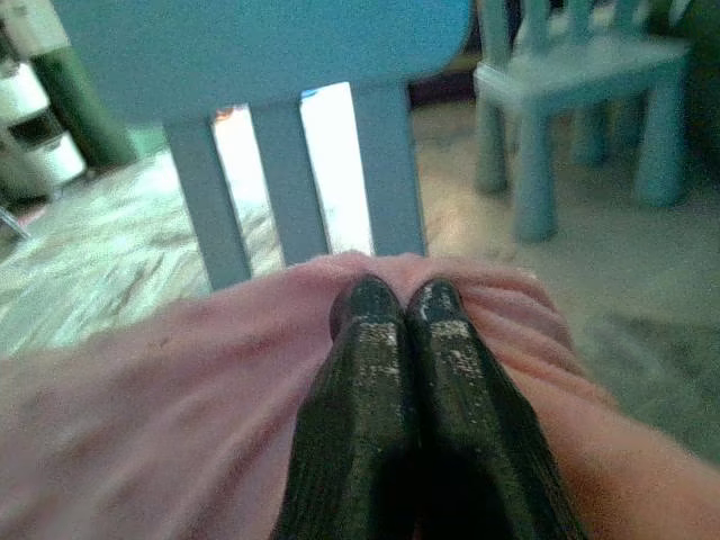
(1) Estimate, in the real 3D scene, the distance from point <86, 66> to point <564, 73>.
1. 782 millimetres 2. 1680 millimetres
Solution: 1
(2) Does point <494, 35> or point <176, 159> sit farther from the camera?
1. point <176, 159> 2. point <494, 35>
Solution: 2
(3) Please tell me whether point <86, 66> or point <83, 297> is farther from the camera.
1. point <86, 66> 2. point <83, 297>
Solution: 2
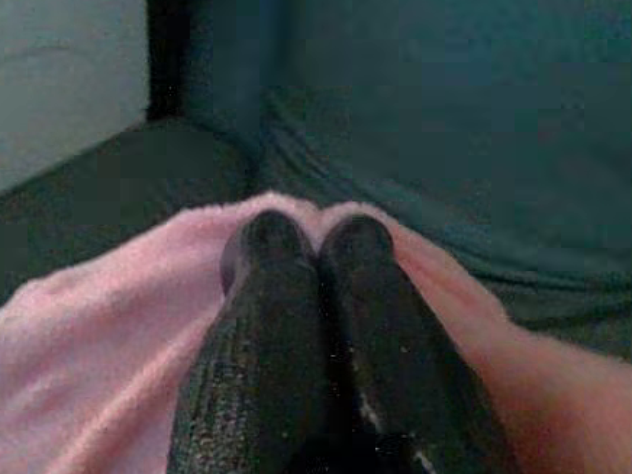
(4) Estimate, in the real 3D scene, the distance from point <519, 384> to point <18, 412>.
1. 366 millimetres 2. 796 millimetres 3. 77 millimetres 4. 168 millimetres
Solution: 3
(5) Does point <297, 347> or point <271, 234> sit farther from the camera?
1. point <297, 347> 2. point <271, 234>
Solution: 2
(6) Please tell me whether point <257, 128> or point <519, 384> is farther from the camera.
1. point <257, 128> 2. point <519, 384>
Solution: 1
